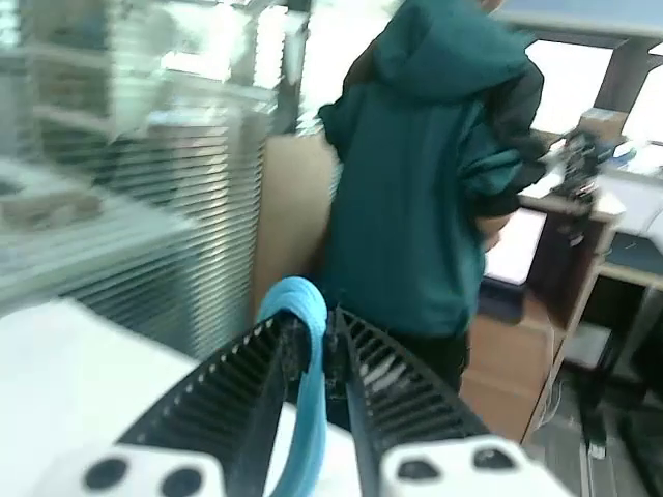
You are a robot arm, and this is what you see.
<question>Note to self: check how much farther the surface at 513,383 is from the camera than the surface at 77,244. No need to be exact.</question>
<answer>That's about 515 millimeters.</answer>
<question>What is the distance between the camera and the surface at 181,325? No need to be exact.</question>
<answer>Depth: 1065 millimeters.</answer>
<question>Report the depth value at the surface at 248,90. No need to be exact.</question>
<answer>Approximately 1045 millimeters.</answer>
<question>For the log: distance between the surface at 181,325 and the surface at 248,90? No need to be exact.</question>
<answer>Roughly 550 millimeters in a straight line.</answer>
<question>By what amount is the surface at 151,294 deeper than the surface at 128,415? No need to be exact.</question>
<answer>It's 405 millimeters deeper.</answer>
